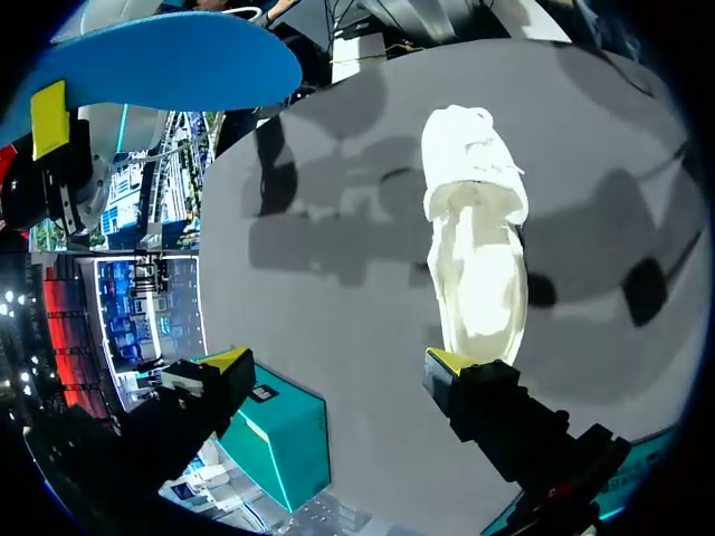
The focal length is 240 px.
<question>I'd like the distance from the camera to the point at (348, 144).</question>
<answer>The camera is 34.4 cm from the point at (348, 144).</answer>
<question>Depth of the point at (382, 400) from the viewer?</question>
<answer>Estimated at 32.4 cm.</answer>
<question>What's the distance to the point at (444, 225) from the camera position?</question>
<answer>Roughly 16.8 cm.</answer>
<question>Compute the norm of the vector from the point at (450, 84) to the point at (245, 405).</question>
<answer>Around 62.1 cm.</answer>
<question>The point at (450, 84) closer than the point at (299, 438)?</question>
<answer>yes</answer>
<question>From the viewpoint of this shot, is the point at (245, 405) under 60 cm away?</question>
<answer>yes</answer>
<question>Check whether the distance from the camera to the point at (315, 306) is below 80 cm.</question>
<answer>yes</answer>
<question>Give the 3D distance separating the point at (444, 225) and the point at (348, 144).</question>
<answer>Just about 25.2 cm.</answer>
